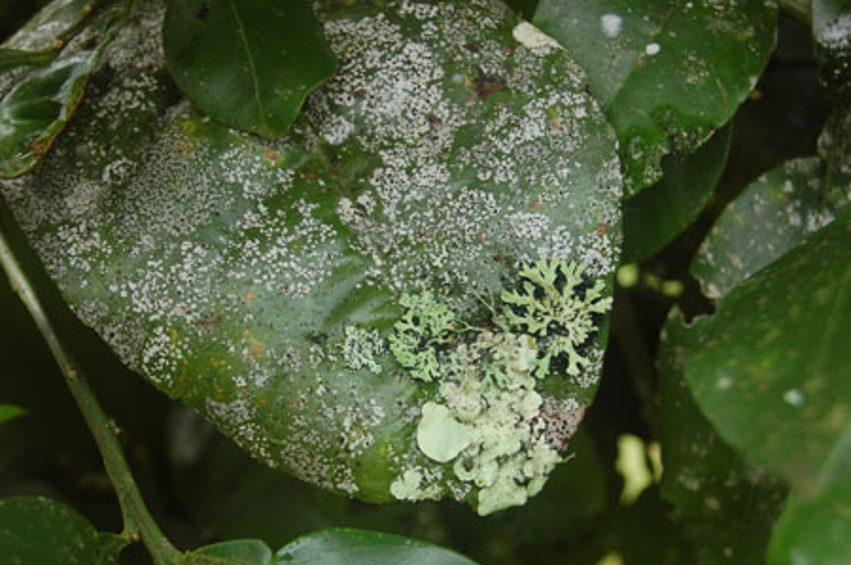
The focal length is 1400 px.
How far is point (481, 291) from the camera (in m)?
0.15
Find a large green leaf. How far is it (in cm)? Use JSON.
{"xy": [766, 223], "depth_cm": 17.1}
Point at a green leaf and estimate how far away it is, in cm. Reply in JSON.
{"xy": [674, 199], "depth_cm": 17.3}
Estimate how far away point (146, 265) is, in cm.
15.2
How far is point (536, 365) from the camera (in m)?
0.15
